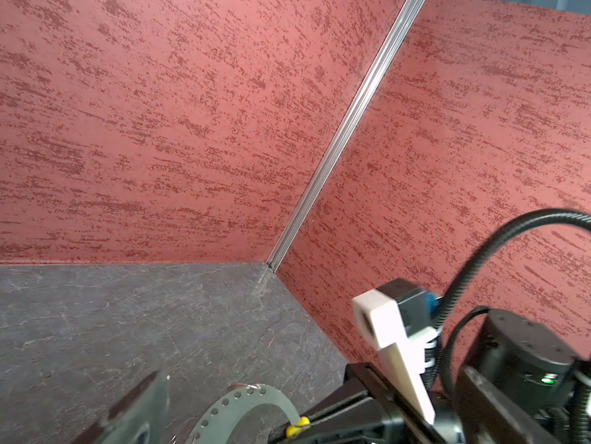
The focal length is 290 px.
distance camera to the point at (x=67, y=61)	439 millimetres
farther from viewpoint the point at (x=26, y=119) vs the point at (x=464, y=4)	the point at (x=464, y=4)
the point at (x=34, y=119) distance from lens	453 millimetres
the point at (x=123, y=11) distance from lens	445 millimetres
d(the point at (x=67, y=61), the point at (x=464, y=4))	900 millimetres
